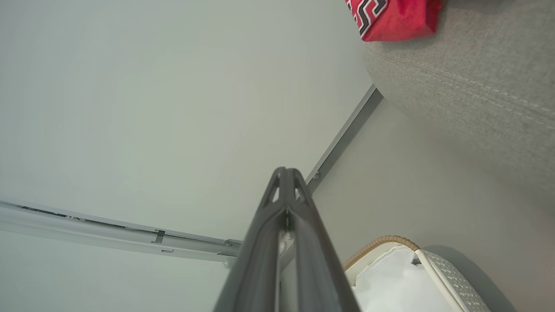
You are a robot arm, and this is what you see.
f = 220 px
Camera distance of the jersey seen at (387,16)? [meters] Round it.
The camera is 0.20 m from the jersey seen at (387,16).
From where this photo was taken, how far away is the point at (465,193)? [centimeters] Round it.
About 42 cm from the camera.
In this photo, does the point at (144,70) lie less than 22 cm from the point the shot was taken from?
No
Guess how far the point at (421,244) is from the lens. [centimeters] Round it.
It's about 46 cm away.
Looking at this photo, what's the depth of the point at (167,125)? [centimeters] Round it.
It's roughly 61 cm from the lens.
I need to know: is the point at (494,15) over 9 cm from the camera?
Yes
